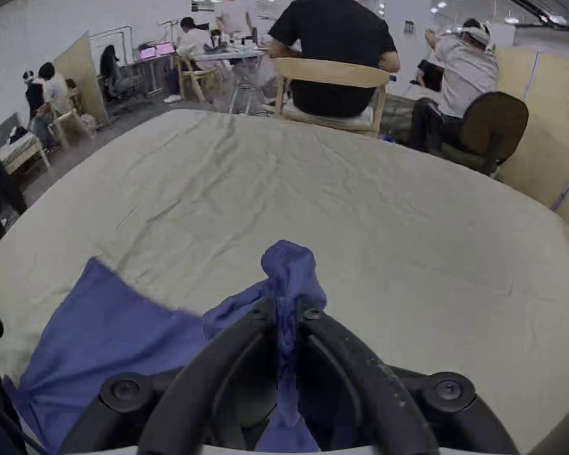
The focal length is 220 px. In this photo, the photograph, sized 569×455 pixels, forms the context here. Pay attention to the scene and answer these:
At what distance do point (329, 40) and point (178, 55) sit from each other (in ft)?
8.830

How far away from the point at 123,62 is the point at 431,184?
4.722 meters

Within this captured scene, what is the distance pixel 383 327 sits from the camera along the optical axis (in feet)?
0.902

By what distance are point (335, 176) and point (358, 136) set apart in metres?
0.288

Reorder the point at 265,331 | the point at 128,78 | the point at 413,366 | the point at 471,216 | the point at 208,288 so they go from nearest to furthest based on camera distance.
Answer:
the point at 265,331 → the point at 413,366 → the point at 208,288 → the point at 471,216 → the point at 128,78

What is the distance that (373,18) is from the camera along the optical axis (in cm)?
58.3

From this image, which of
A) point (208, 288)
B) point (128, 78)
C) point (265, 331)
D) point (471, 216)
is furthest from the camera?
point (128, 78)

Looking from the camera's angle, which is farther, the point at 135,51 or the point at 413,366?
the point at 135,51

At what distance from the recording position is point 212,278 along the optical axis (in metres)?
0.328

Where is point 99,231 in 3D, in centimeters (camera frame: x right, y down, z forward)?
(-40.6, 2.0, 37.6)

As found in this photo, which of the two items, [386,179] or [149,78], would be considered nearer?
[386,179]

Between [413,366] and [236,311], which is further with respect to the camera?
[413,366]

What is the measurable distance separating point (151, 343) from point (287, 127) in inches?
28.21

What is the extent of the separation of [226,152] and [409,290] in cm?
55.4

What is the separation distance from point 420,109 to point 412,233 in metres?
1.283

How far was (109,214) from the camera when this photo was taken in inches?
16.17

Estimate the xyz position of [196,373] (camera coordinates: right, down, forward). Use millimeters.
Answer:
(-29, 48, 59)

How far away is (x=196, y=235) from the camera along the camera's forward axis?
0.384 meters

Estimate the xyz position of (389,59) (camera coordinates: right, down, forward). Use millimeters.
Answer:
(457, -716, 689)

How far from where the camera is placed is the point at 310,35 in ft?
2.163

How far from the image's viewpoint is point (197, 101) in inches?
102.94

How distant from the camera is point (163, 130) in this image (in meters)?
0.710

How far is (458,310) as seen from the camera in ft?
0.905
